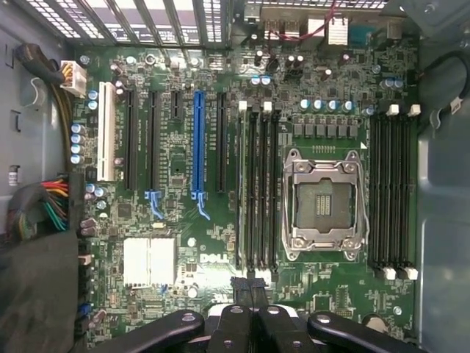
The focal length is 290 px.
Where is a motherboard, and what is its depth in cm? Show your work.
Position in the image: (257, 159)
Opposite edges: (87, 193), (413, 186)
Span in pixels = √((413 - 87)² + (193 - 186)²) = 326 px
Actual span ≈ 30.8 cm
Depth = focal length · actual span / span in pixels = 290 · 30.8 / 326 = 27.4 cm
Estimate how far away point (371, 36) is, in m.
0.272
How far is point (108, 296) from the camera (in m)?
0.267
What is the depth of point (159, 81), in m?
0.270
